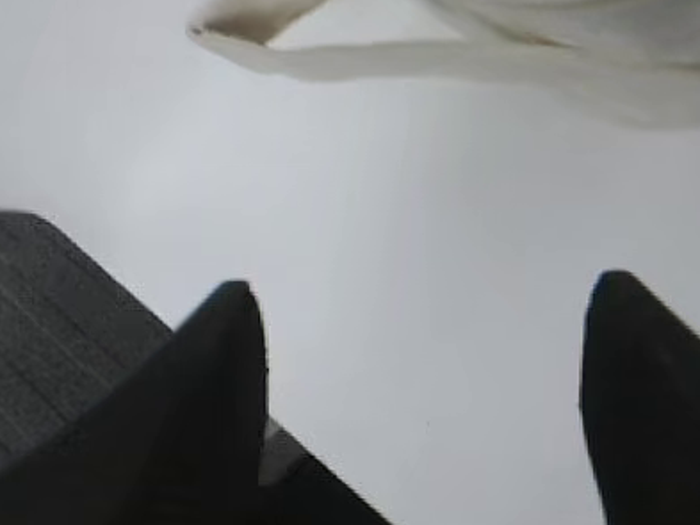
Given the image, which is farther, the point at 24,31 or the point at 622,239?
the point at 24,31

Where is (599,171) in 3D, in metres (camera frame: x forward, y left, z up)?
(0.245, -0.072, 0.026)

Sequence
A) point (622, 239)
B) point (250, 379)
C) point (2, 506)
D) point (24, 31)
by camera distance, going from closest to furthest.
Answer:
point (2, 506) → point (250, 379) → point (622, 239) → point (24, 31)

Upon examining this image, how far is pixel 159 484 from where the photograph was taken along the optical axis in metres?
0.083

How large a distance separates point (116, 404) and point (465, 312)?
0.597ft

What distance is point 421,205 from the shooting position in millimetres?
272

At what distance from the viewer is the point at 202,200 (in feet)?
1.034

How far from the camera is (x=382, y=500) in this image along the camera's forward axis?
0.274 m

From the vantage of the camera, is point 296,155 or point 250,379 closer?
point 250,379

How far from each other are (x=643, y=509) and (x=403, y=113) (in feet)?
0.639

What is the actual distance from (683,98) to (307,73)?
12.8cm

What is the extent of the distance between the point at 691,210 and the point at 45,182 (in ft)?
0.798

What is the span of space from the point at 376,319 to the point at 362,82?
7.7 centimetres

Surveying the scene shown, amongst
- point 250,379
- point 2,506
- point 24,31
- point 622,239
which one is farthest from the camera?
point 24,31

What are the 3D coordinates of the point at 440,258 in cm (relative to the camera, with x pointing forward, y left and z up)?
(26.8, -2.8, 0.1)

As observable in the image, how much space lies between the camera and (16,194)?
1.179ft

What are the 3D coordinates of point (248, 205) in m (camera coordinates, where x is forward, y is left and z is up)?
(0.306, 0.035, 0.020)

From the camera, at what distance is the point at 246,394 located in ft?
0.368

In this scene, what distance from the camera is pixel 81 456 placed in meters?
0.082

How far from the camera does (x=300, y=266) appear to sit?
0.962 feet

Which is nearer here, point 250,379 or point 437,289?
point 250,379

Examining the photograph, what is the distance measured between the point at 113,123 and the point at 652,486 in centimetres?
28.4

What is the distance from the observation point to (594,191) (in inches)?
9.68
